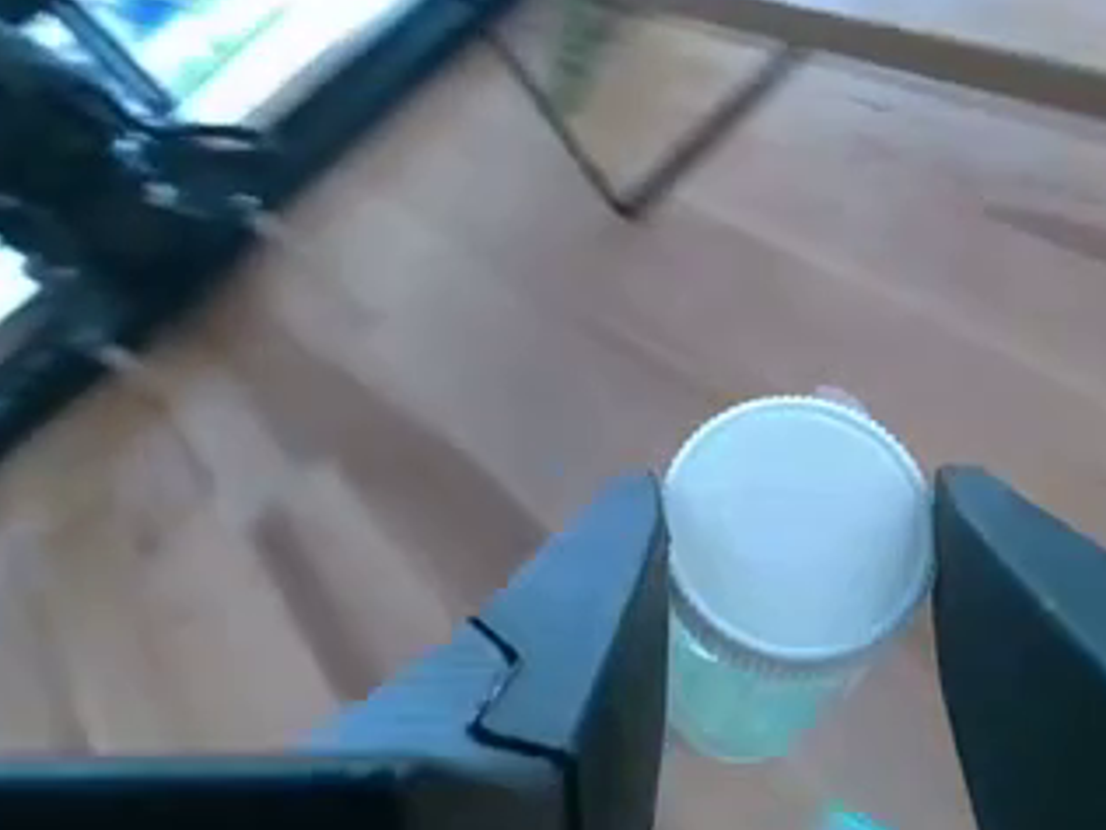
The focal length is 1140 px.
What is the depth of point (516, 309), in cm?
48.6
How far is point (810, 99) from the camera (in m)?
0.49
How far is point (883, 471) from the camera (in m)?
0.11
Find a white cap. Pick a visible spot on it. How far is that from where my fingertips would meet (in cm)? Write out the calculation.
Where the fingertips would meet: pixel (809, 517), depth ≈ 10.9 cm
White cap: pixel (796, 495), depth ≈ 10.6 cm
Ahead = object depth - fingertip depth = 10.6 - 10.9 = -0.3 cm
Right of the fingertips ≈ -0.2 cm
Down from the fingertips ≈ -0.3 cm
Straight-line distance = sqrt(ahead^2 + right^2 + down^2) = sqrt((-0.3)^2 + (-0.2)^2 + (-0.3)^2) = 0.5 cm
